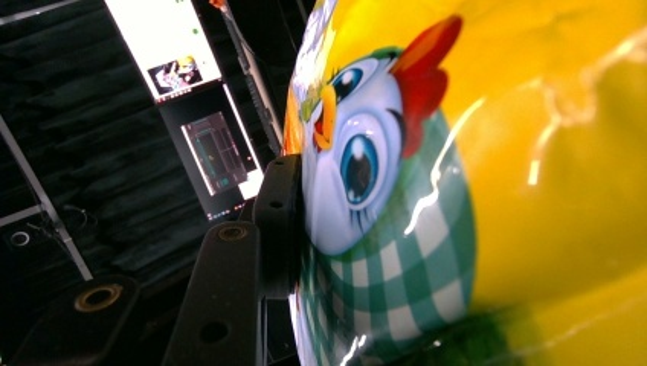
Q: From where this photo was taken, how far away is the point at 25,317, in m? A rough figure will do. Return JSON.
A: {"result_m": 1.93}
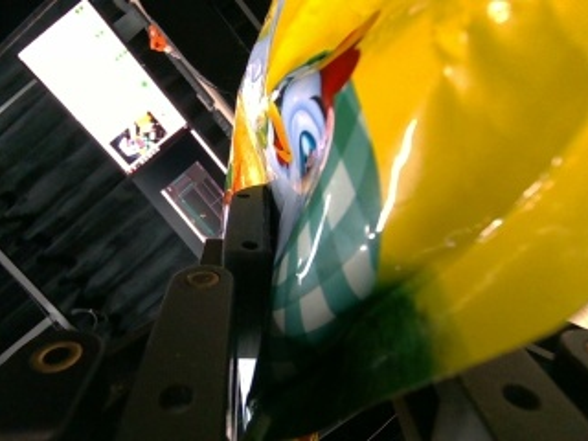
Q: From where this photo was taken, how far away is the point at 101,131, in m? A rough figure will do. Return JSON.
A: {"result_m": 1.69}
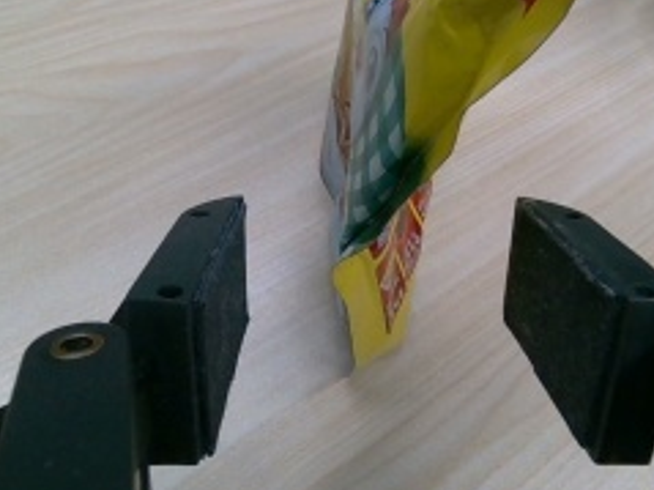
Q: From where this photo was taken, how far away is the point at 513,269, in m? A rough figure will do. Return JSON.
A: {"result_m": 0.11}
